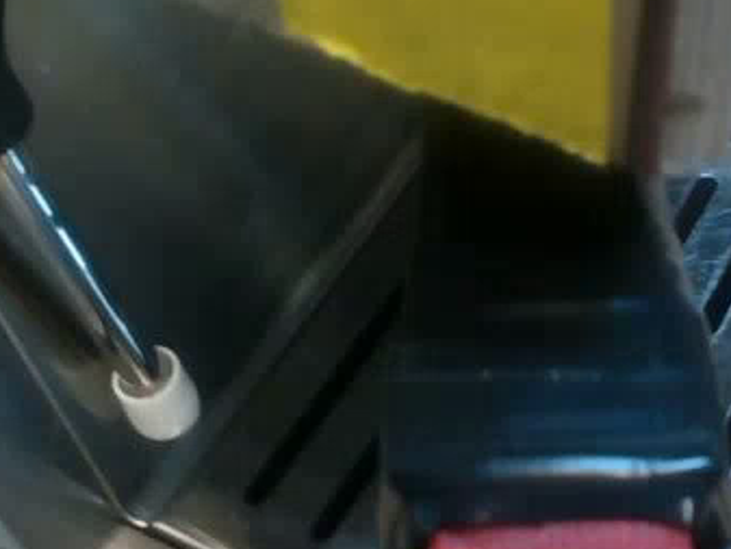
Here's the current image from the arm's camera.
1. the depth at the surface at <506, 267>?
About 4.2 in.
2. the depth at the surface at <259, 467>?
About 10.9 in.
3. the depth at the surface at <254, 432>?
About 11.1 in.
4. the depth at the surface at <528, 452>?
About 3.7 in.
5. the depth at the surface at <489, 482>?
About 3.7 in.
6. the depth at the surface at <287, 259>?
About 11.5 in.
